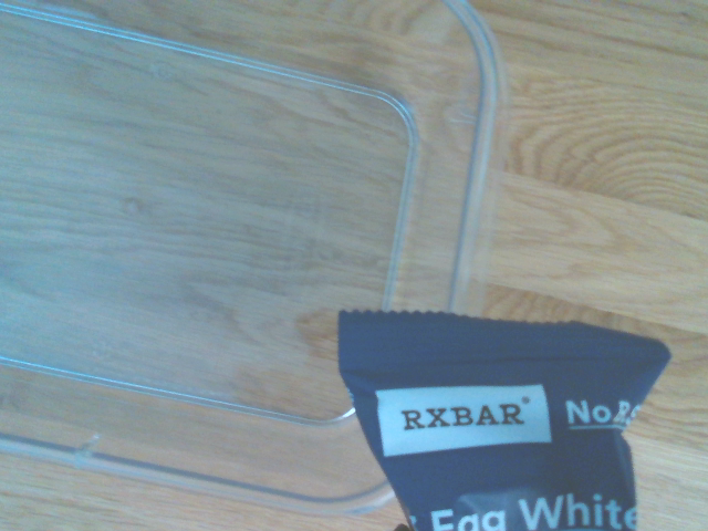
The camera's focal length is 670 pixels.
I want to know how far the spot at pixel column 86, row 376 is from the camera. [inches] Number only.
11.0
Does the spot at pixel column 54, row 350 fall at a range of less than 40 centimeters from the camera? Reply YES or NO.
YES
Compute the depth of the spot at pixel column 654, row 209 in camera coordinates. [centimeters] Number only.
30.1
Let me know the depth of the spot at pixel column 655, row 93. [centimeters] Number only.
30.7
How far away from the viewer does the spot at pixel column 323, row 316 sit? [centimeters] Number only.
28.9
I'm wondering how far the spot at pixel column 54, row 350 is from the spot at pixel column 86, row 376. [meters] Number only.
0.017
